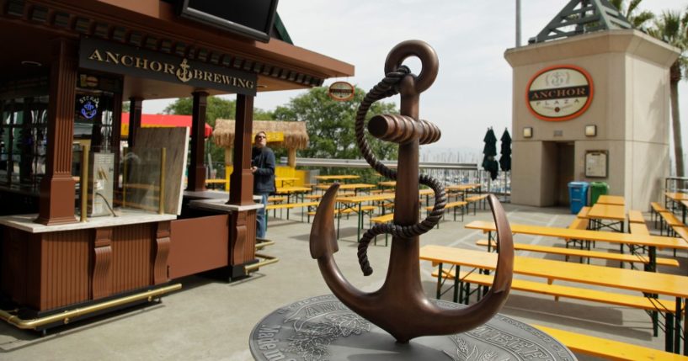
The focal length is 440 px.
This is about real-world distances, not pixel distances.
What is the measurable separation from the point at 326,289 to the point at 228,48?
10.9 ft

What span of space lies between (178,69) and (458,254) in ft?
12.8

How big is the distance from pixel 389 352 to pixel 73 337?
3.48m

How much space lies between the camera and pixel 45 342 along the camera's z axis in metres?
3.99

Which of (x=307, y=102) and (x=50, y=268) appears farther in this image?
(x=307, y=102)

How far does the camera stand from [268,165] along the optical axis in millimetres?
7797

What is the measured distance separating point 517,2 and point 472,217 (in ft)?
33.9

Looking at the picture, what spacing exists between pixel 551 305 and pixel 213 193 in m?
5.42

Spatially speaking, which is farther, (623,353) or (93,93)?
(93,93)

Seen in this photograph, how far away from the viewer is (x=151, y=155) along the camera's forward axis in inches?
203

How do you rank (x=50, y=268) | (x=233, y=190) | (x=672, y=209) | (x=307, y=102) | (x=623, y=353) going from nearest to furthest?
(x=623, y=353) → (x=50, y=268) → (x=233, y=190) → (x=672, y=209) → (x=307, y=102)

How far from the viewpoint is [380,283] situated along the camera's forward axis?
20.5 ft

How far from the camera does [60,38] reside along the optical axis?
423 cm

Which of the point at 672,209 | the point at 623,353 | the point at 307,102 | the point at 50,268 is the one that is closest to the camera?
the point at 623,353

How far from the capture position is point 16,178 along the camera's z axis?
644cm

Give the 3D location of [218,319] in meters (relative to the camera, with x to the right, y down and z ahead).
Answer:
(-1.33, 1.47, 4.66)

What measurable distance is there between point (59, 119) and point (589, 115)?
16203mm

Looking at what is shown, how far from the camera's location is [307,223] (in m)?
11.7

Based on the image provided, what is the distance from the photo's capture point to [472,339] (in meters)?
2.27

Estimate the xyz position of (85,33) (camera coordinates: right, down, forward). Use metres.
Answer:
(-2.46, -1.40, 4.18)

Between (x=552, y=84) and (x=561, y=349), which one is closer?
(x=561, y=349)

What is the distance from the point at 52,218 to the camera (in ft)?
13.6

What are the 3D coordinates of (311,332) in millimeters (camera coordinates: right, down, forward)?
(-168, 779, 2242)
